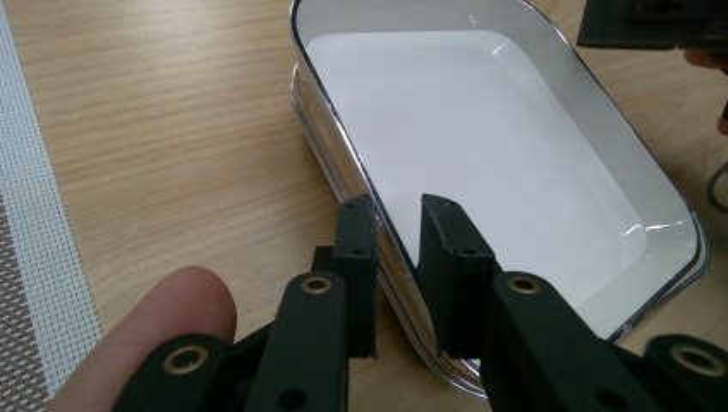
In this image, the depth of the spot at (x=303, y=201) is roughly 14.8cm.
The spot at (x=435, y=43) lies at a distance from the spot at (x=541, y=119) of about 6.5cm.
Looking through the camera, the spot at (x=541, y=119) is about 18.4cm away.
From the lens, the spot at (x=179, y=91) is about 15.8cm away.
